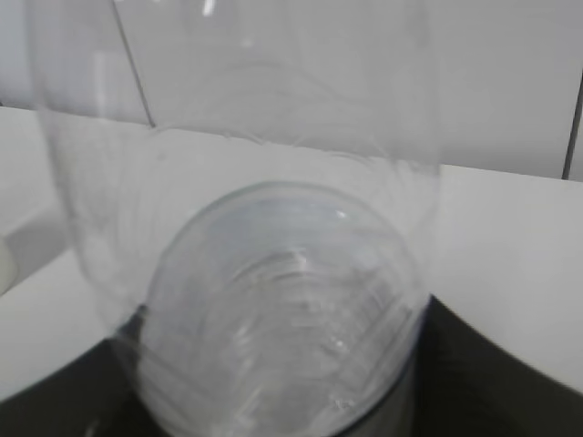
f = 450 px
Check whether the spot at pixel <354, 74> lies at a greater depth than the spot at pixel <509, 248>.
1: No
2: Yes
2: Yes
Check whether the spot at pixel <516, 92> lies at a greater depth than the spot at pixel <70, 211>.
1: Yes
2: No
2: No
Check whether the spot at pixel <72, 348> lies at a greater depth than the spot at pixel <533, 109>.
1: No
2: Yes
1: No
